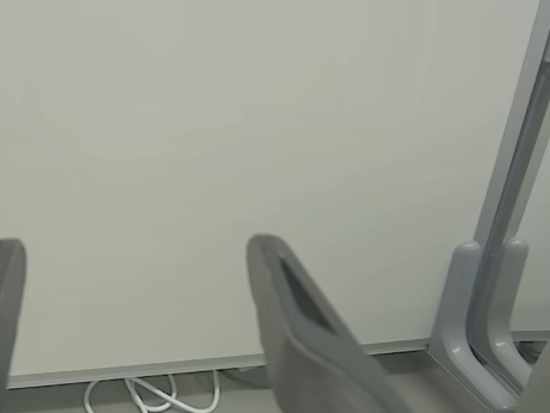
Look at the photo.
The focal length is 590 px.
Question: What's the depth of the surface at (369, 216) in this frame (millimeters)? A rough figure will do.
Answer: Somewhere near 815 mm.

Question: For this image, is the camera closer to the surface at (400, 86) or not, when compared with the surface at (127, 96)? Reply YES or NO.
Answer: NO

Question: I want to know how far the surface at (328, 201) is from the camera. Measure in millimeters. A rough figure will do.
Answer: It's roughly 782 mm from the lens.

Question: Need depth of the surface at (507, 102) from the camera. Measure in millimeters. A rough figure will do.
Answer: 819 mm from the camera.

Question: How far off is the surface at (164, 284) from whoever took this picture (millimeters)? A rough figure will do.
Answer: Roughly 745 mm.

